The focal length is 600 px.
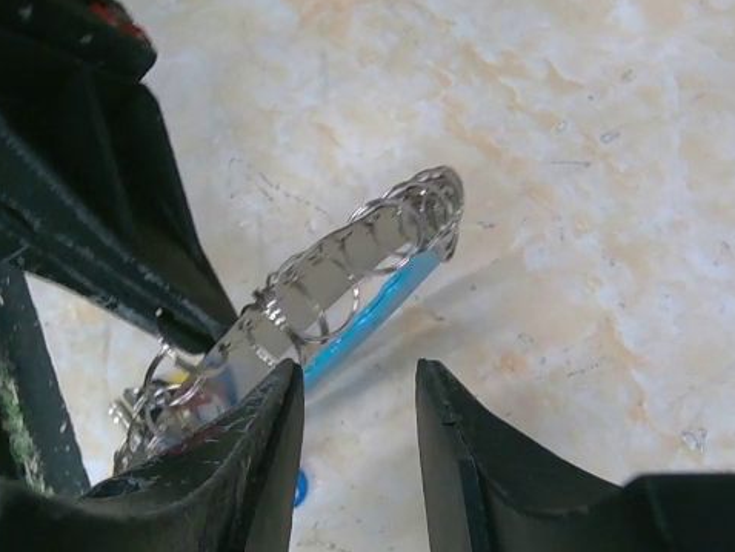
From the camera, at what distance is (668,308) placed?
285 millimetres

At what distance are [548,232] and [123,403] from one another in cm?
22.6

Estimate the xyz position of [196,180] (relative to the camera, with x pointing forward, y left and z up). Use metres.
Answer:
(0.328, 0.092, 0.051)

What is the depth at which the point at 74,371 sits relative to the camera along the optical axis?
0.31 meters

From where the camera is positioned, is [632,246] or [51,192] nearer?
[51,192]

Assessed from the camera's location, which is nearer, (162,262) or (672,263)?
(162,262)

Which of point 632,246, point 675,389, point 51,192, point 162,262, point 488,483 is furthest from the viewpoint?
point 632,246

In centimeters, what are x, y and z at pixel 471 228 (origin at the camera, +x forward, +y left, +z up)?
(30.5, -5.3, 2.4)

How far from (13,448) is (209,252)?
0.14 metres

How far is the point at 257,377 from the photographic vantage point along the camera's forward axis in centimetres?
16.1

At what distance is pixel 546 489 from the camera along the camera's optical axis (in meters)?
0.07

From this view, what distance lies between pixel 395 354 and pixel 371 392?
0.02 metres

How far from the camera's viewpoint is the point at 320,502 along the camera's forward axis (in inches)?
10.88

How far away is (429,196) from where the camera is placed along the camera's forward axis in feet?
0.54

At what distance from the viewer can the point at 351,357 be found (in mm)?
293

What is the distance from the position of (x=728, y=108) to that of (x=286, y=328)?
27.9 cm

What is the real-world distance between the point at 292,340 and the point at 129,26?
10.1cm

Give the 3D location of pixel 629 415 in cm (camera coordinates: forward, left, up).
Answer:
(27.3, -12.1, -6.5)

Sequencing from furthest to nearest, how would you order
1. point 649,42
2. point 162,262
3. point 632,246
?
1. point 649,42
2. point 632,246
3. point 162,262

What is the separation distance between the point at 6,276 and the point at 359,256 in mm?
269

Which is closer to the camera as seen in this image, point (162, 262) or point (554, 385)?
point (162, 262)

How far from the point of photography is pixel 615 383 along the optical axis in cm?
27.8

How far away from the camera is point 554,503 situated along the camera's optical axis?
0.205 feet
